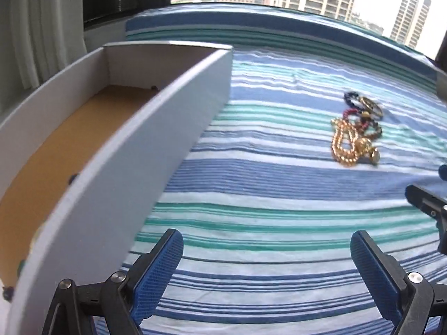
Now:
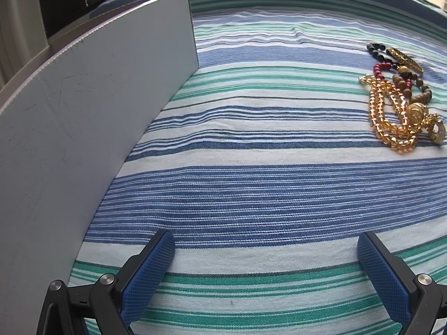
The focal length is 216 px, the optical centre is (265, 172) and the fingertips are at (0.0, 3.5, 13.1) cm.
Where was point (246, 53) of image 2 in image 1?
[260, 94]
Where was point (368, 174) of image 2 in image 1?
[324, 173]
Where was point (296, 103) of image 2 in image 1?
[290, 133]
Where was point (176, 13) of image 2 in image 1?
[223, 67]
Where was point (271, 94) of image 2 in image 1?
[276, 126]
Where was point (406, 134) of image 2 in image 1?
[352, 156]
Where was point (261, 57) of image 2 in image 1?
[270, 98]
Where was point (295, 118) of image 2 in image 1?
[288, 141]
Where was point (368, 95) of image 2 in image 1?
[334, 132]
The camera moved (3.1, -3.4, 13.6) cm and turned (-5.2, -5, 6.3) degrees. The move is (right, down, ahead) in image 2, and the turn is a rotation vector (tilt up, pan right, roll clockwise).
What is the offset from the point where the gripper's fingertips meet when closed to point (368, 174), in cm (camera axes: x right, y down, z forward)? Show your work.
Match in image 1: (324, 173)
Lens distortion: small
With the camera's turn undone = (324, 173) rotated by (5.2, 5, -6.3) degrees = (344, 145)
Parallax in y = 145 - 174 = -29 px
Pixels from centre = 145 - 172 = -27 px
Depth = (focal length × move down - pixels from centre × move ahead) / parallax = (216 × (-3.4) - (-27) × 13.6) / (-29) = (-734.4 - (-367.2)) / (-29) = -367.2 / (-29) = 12.7 cm
Right of the camera ≈ 6.6 cm
Down from the camera ≈ 0.1 cm
From the fingertips = (right, down, depth) - fingertips = (6.6, 0.1, 12.7) - (0.0, 3.5, 13.1) = (6.6, -3.4, -0.4) cm
Is that point where the fingertips would close? no
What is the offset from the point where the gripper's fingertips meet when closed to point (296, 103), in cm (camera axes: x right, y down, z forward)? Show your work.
Match in image 1: (290, 133)
Lens distortion: small
With the camera's turn undone = (290, 133) rotated by (5.2, 5, -6.3) degrees = (304, 108)
Parallax in x = 304 - 296 = 8 px, too small to triangulate
Estimated depth ≈ 18.0 cm
Right of the camera ≈ 2.7 cm
Down from the camera ≈ -6.0 cm
From the fingertips = (right, down, depth) - fingertips = (2.7, -6.0, 18.0) - (0.0, 3.5, 13.1) = (2.7, -9.5, 4.9) cm
Is that point where the fingertips would close? no
